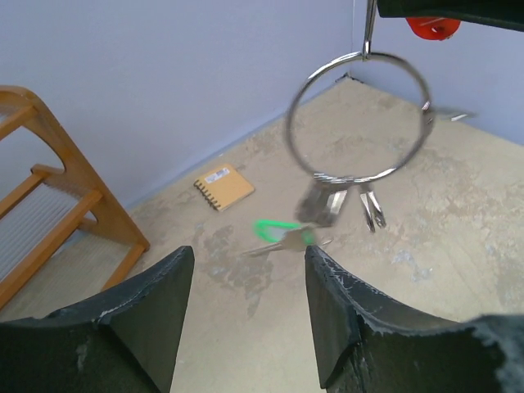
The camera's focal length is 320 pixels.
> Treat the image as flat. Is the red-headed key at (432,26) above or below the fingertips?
Above.
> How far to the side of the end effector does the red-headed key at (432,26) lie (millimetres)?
Right 87 millimetres.
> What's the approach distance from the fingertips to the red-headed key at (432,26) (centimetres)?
7.8 centimetres.
